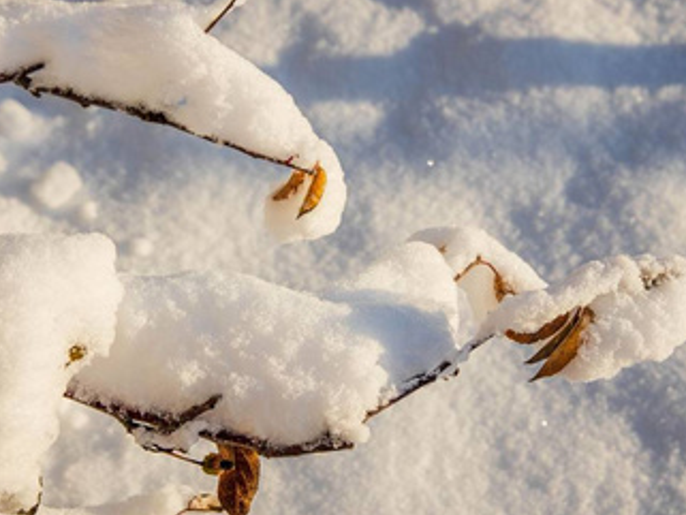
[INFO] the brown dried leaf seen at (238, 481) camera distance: 61.8 cm
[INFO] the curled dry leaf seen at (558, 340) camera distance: 59.1 cm
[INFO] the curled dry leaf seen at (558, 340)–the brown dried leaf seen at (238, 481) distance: 16.1 cm
